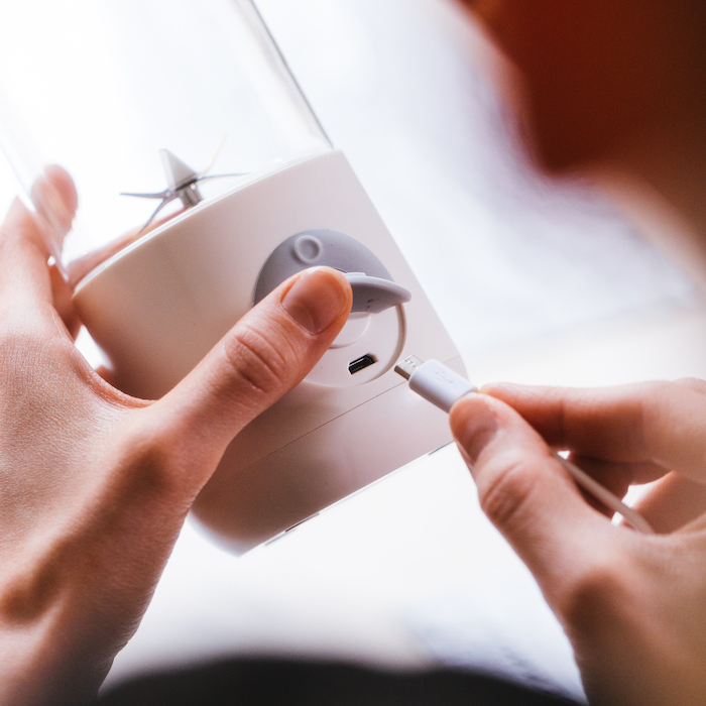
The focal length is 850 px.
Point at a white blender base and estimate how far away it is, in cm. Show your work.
Pixel: (219, 290)
Opposite edges: (183, 215), (364, 484)
Span in pixels = √((364 − 183)² + (484 − 215)²) = 324 px
Physical span ≈ 8.4 cm
Distance from the camera = focal length × physical span / span in pixels = 850 × 8.4 / 324 = 22.0 cm
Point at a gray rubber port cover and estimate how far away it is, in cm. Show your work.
Pixel: (339, 258)
Opposite edges: (272, 252), (409, 292)
Span in pixels = √((409 − 272)² + (292 − 252)²) = 143 px
Physical span ≈ 3.6 cm
Distance from the camera = focal length × physical span / span in pixels = 850 × 3.6 / 143 = 21.4 cm
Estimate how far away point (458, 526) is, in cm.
26.4
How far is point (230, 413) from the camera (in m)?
0.198
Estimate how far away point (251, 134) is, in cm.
26.4
